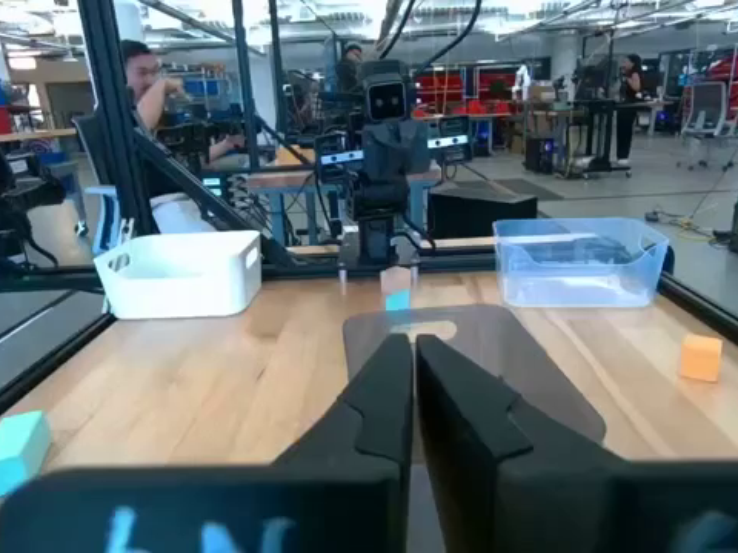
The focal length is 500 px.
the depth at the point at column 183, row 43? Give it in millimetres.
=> 3969 mm
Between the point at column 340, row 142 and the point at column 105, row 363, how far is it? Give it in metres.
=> 0.36 m
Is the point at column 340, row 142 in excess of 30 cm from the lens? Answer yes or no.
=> Yes
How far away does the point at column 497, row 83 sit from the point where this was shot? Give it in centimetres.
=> 460 cm
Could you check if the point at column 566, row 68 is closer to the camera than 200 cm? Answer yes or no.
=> No
